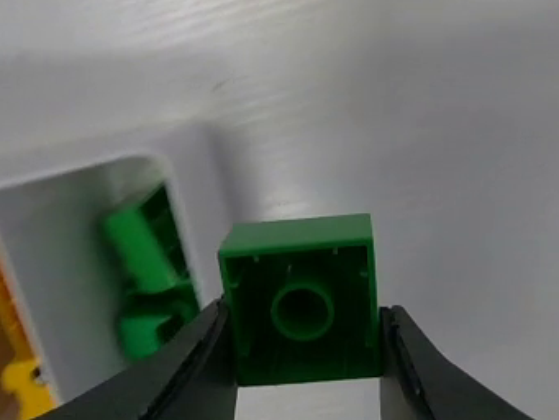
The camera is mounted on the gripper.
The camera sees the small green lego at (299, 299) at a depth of 13.8 cm.
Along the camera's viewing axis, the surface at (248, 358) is 13.8 cm out.
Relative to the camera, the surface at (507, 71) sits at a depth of 24.9 cm.
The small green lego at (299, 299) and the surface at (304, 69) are 14.1 cm apart.
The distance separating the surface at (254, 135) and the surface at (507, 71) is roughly 10.4 cm.
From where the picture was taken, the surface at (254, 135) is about 26.6 cm away.
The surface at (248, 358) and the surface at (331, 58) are 15.1 cm apart.
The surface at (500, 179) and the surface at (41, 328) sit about 18.2 cm from each other.
